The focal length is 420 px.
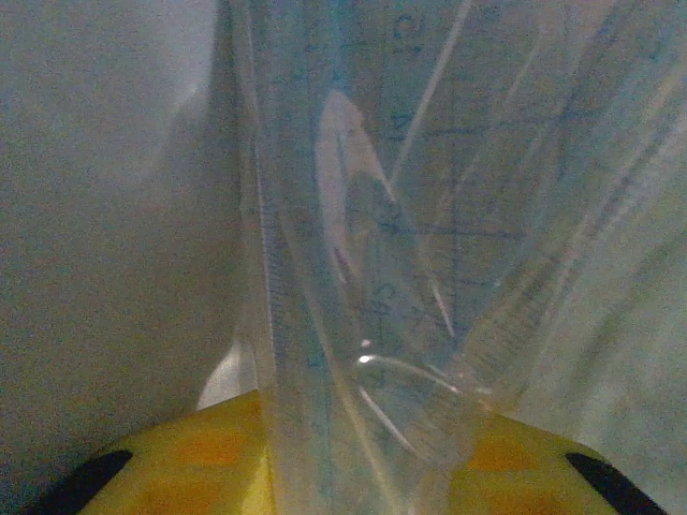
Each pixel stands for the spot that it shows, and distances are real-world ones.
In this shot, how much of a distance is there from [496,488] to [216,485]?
1.50 inches

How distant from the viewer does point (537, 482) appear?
0.06 m

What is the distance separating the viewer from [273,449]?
2.73 inches

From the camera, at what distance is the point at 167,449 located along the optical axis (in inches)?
2.55

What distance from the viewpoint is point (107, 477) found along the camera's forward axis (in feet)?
0.19

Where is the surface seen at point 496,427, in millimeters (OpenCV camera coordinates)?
(27, 29, 72)

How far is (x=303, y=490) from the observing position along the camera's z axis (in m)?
0.07

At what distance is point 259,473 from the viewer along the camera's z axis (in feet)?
0.20

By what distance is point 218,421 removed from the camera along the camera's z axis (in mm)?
73

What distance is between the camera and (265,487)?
6.4 cm

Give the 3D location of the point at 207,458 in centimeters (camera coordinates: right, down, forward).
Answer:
(-2.1, 3.2, 6.6)

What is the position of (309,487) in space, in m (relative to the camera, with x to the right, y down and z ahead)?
(-0.006, 0.041, 0.075)

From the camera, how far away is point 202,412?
0.08m
